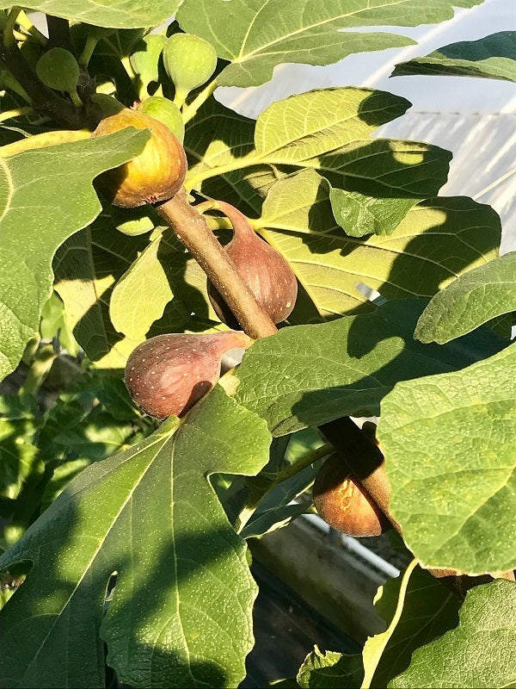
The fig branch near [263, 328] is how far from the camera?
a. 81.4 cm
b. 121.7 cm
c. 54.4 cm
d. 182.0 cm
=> c. 54.4 cm
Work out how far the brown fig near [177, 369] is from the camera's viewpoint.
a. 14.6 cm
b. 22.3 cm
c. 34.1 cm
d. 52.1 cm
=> d. 52.1 cm
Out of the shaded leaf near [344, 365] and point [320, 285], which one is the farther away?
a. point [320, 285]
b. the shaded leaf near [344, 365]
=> a. point [320, 285]
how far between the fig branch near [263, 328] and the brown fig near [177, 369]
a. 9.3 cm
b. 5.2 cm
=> b. 5.2 cm
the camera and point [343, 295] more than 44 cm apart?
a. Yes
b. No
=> a. Yes
